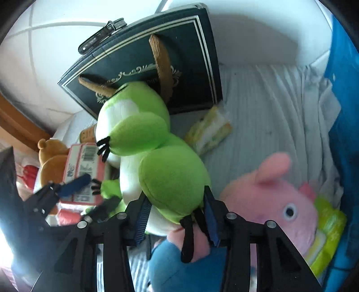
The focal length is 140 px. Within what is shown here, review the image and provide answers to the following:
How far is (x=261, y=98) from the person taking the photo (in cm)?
20.3

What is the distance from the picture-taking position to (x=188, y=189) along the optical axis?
10.3 centimetres

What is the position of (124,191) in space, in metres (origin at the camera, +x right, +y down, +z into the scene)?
(-0.056, 0.040, 0.136)

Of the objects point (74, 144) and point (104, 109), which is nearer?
point (104, 109)

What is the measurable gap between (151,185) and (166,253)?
65 millimetres

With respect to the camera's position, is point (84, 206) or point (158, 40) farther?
point (84, 206)

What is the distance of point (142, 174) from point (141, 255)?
0.15 metres

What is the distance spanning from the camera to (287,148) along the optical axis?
152 millimetres

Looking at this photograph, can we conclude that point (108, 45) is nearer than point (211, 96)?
Yes

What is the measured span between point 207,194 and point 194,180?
0.62 inches

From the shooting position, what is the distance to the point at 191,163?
0.371ft

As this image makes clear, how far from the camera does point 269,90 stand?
20.3cm

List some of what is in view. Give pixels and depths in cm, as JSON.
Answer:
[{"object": "pink carton", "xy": [82, 161], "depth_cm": 19.1}]

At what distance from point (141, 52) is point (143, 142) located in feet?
0.39

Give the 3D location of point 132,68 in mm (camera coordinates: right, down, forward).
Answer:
(-61, -116, 158)

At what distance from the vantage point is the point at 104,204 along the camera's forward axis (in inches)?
5.31

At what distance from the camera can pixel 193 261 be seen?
0.08 m

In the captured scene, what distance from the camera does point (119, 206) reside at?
0.15 metres
